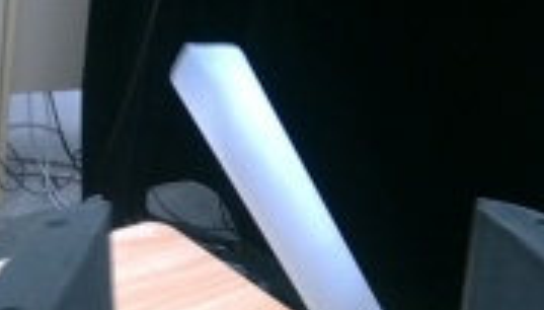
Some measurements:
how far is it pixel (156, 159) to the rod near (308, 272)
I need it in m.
About 1.54 metres, straight-line.
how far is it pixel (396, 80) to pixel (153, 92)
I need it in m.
About 0.57 metres, straight-line.
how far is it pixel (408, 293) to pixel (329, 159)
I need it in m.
About 0.31 metres, straight-line.
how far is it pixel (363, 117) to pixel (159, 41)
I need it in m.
About 0.49 metres, straight-line.
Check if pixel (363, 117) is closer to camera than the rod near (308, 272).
No.
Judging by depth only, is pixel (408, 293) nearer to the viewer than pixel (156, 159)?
Yes.
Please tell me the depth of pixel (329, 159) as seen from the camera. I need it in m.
Somewhere near 1.38 metres.
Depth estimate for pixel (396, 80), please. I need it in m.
Depth: 1.26 metres.
